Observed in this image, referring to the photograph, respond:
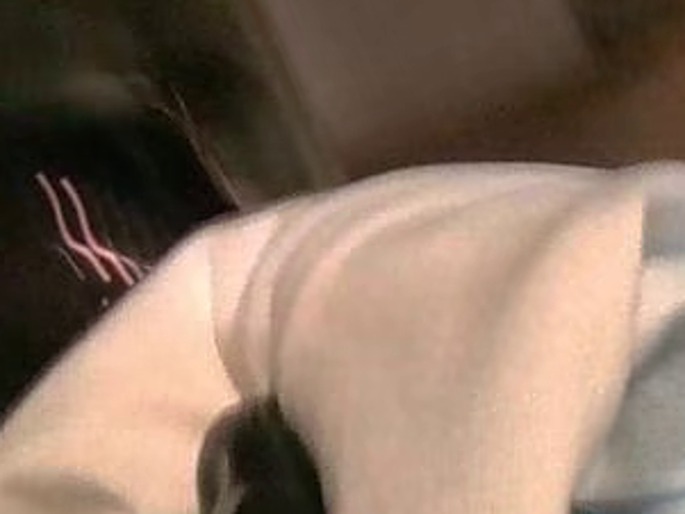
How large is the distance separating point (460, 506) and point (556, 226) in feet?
0.08

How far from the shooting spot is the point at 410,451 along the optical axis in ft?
0.22

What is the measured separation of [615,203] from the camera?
7.6 centimetres

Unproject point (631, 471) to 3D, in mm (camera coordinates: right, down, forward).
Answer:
(25, 19, 81)

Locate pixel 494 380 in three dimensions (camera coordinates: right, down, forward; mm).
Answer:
(11, 9, 67)

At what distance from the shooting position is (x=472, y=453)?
0.212ft

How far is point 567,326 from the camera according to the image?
0.230 ft

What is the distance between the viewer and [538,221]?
0.08 metres

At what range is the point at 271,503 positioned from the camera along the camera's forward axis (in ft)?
0.23

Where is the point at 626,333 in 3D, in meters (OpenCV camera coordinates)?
(0.022, 0.006, 0.072)

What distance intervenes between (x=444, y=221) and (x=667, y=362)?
0.02 m

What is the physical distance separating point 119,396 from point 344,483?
1.88 inches

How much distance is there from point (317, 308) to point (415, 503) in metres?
0.03

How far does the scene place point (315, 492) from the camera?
7.2 centimetres

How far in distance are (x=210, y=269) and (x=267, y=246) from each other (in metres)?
0.01

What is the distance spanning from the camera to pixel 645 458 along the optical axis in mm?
79

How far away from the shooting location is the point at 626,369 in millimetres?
72
